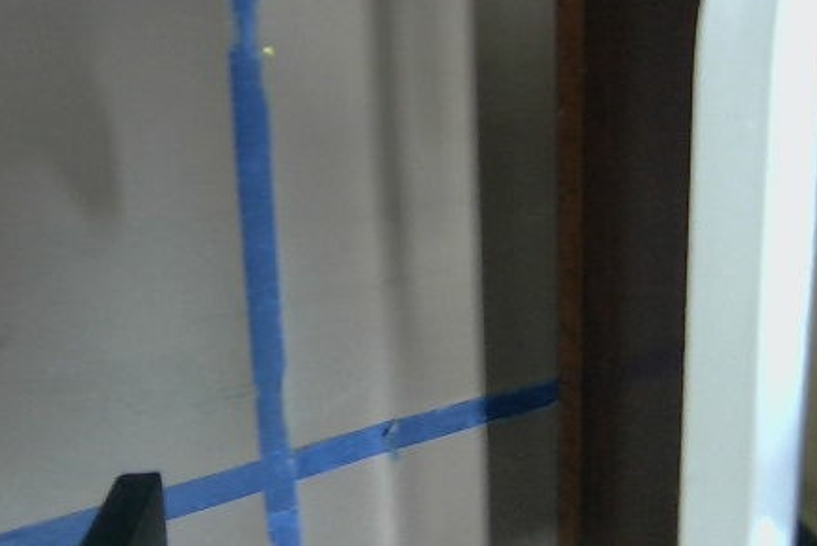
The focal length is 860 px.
Is the white loop handle seen at (752,287) left or right of the gripper, and by how much?
a. 5.4 cm to the right
b. 5.4 cm to the left
Answer:
a. 5.4 cm to the right
In the wrist-mounted camera's picture, how far above or below the tool's aim does the white loop handle seen at (752,287) appear?
a. 4.1 cm up
b. 4.1 cm down
Answer:
a. 4.1 cm up
Find the distance between the white loop handle seen at (752,287) and the camera.
a. 6.0 cm
b. 9.3 cm
c. 22.4 cm
d. 14.4 cm
Answer:
d. 14.4 cm
